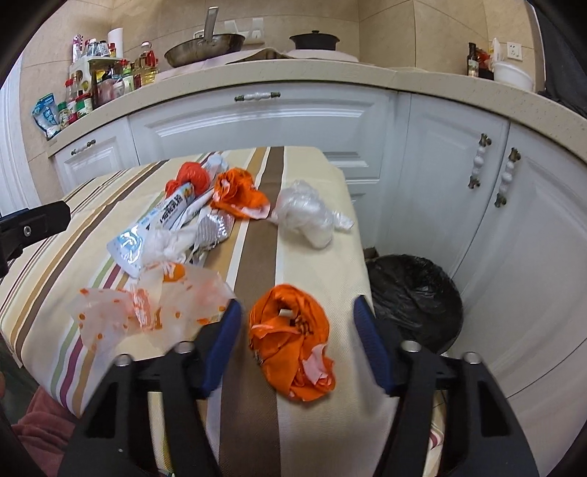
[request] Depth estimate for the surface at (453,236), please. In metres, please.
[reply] 0.443 metres.
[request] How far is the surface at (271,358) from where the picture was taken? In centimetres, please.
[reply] 10.0 centimetres.
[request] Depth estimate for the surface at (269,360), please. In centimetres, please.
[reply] 10.0 centimetres.
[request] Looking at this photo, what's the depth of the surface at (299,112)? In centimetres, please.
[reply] 54.0 centimetres.
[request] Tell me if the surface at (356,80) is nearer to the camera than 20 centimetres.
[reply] No.
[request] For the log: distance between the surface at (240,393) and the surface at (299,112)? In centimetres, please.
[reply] 62.8 centimetres.
